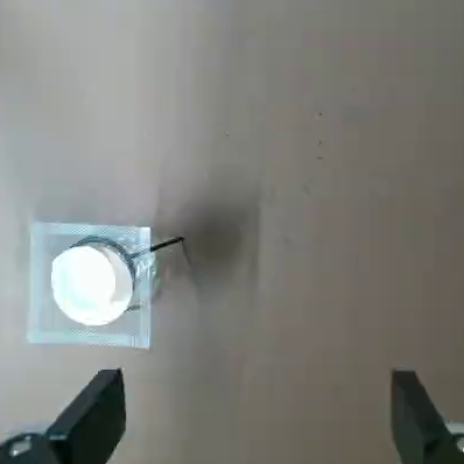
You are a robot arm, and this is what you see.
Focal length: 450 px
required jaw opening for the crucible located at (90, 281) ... 80 mm
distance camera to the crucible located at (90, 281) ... 452 mm
